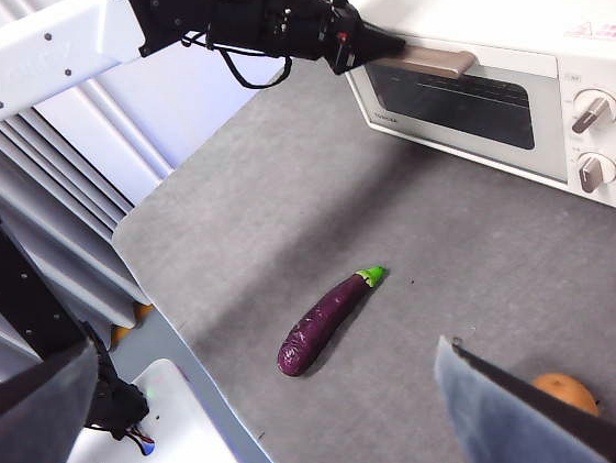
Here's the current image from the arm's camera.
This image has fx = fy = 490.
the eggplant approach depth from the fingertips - 0.382 m.
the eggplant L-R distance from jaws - Right by 0.060 m.
